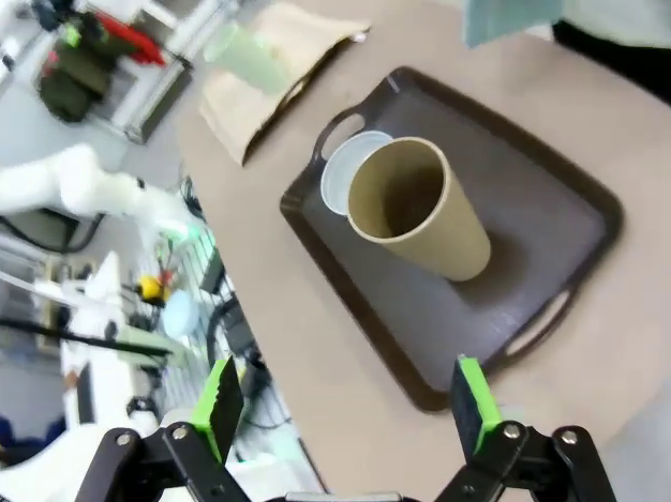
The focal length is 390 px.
How far away does pixel (609, 198) sit from the point where this was shot? No need to be exact.
=> approx. 0.30 metres
What's the z-distance of pixel (159, 366) from the camera? No need to be exact.
=> approx. 0.85 metres
Out of pixel (73, 240) and pixel (310, 67), which one is the farther away?
=> pixel (73, 240)
If I'm looking through this camera, how far away is pixel (117, 130)? No need to be exact.
=> approx. 3.65 metres
Depth reading at pixel (456, 82)? No need to be exact.
=> approx. 0.48 metres
How far is pixel (73, 240) to pixel (117, 130)? No need to be exact.
=> approx. 1.77 metres
Tell me the distance from the viewpoint to pixel (18, 262). No need to be exact.
=> approx. 2.70 metres
